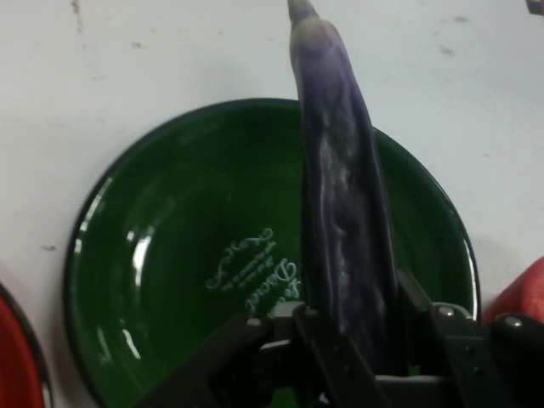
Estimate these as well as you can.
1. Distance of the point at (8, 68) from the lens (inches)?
13.9 in
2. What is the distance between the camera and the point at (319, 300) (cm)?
15.4 cm
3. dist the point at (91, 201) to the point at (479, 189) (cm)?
25.0 cm
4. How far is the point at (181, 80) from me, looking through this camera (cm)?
36.5 cm
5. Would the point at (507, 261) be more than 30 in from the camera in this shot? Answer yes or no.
no
